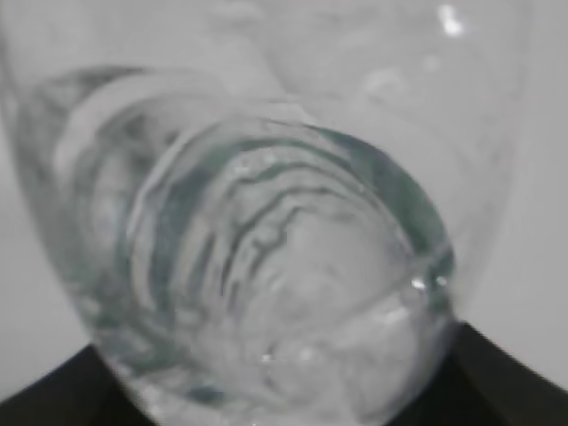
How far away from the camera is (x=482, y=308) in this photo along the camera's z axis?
391 millimetres

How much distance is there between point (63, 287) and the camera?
0.815 feet

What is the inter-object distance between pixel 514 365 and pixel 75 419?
0.068m

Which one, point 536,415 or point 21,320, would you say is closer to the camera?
point 536,415

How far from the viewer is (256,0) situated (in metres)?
0.335

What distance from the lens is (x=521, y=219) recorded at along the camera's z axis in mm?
373

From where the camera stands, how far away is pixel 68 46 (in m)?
0.302

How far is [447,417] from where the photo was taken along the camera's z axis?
0.088m

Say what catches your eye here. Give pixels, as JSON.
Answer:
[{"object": "clear ribbed bottle", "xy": [268, 247]}]

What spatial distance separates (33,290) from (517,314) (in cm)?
33.6

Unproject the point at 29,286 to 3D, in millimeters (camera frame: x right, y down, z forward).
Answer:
(-121, 35, 239)

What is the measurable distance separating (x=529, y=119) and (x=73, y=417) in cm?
37.7

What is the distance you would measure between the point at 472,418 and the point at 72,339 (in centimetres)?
20.6

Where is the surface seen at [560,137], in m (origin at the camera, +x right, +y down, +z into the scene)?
(0.205, -0.056, 0.365)

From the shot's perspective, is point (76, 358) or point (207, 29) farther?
point (207, 29)

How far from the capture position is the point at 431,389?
9.6 cm

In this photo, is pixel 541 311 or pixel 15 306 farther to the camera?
pixel 541 311

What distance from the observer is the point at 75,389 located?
7.5cm
